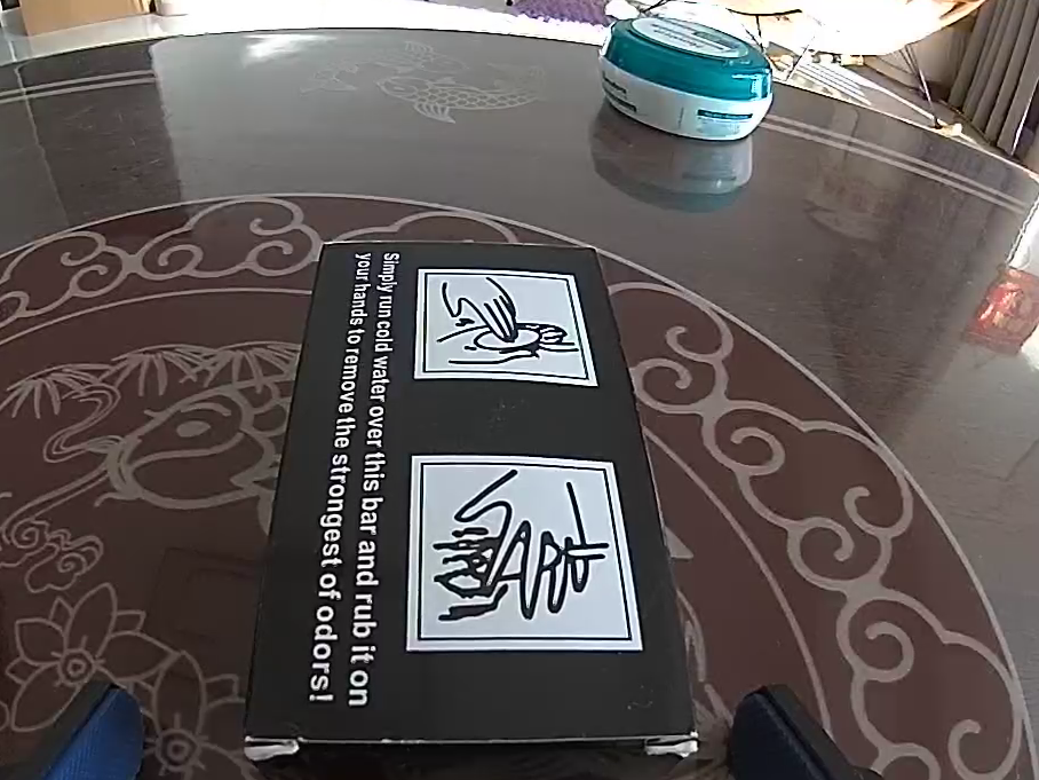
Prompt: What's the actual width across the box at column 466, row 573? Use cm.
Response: 5.6 centimetres

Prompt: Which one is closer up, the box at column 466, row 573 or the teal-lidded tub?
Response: the box

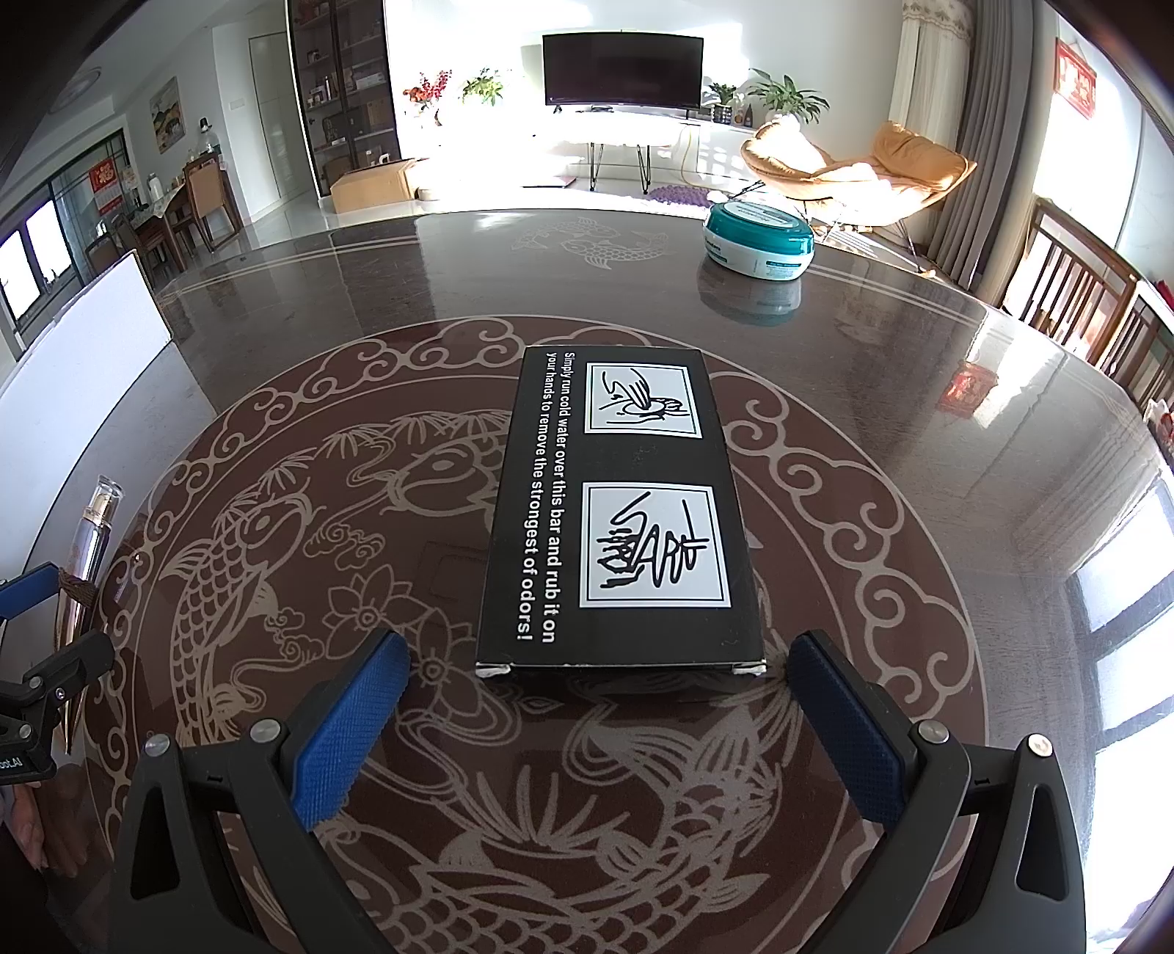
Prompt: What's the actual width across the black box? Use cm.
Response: 5.6 centimetres

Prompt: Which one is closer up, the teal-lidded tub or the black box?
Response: the black box

